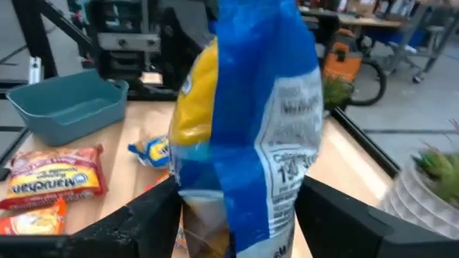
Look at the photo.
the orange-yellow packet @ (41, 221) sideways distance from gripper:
Left by 22.9 cm
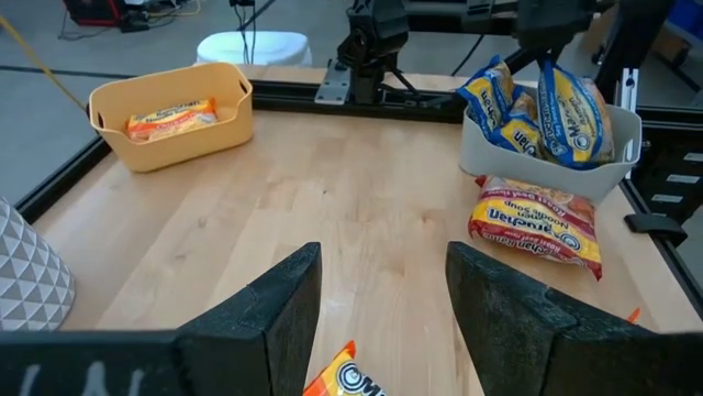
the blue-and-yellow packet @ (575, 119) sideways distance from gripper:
Right by 23.9 cm
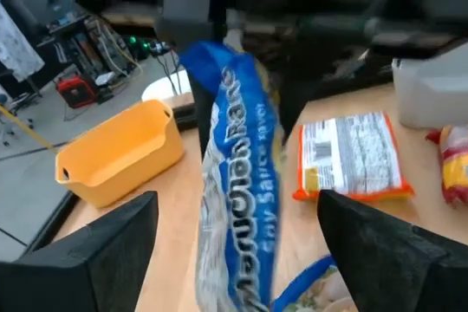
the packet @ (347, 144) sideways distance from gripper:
Right by 14.1 cm
